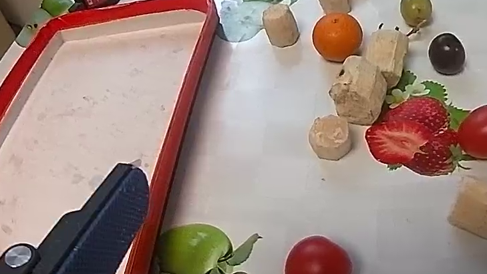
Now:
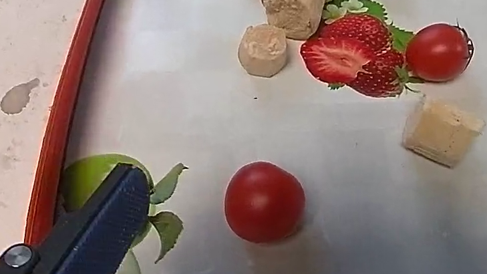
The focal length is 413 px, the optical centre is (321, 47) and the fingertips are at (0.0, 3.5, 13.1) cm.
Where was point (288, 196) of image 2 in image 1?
[338, 265]
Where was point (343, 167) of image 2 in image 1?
[393, 240]
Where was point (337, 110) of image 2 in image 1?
[392, 191]
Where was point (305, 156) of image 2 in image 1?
[361, 230]
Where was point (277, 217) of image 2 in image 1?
out of view
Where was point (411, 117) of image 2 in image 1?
[459, 194]
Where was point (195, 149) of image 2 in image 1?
[270, 222]
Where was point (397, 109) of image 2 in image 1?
[447, 188]
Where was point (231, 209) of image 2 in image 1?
[290, 273]
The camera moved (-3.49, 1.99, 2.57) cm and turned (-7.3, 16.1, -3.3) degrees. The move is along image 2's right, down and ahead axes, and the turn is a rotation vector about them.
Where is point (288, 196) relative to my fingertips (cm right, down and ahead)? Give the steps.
In image 1: (338, 265)
Lens distortion: noticeable, but triangulation still works here
Without the rotation = (338, 265) rotated by (7.3, -16.1, 3.3) degrees = (211, 204)
Shift in x = 211 - 288 = -77 px
Pixels from centre = 211 - 321 = -110 px
Depth = (focal length * move right - pixels from centre * move ahead) / shift = (413 * (-3.49) - (-110) * 2.57) / (-77) = (-1441.37 - (-282.7)) / (-77) = -1158.67 / (-77) = 15.0 cm
Right of the camera: about -1.3 cm
Down from the camera: about 5.7 cm
Offset = (right, down, depth) - fingertips = (-1.3, 5.7, 15.0) - (0.0, 3.5, 13.1) = (-1.3, 2.2, 1.9) cm
Would closing now pinch that exact spot? no
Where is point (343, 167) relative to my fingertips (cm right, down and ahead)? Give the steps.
In image 1: (393, 240)
Lens distortion: too large to triangulate
Estimated depth: about 18.7 cm
Right of the camera: about 1.0 cm
Down from the camera: about 5.6 cm
Offset = (right, down, depth) - fingertips = (1.0, 5.6, 18.7) - (0.0, 3.5, 13.1) = (1.0, 2.1, 5.6) cm
Would closing now pinch that exact spot? no
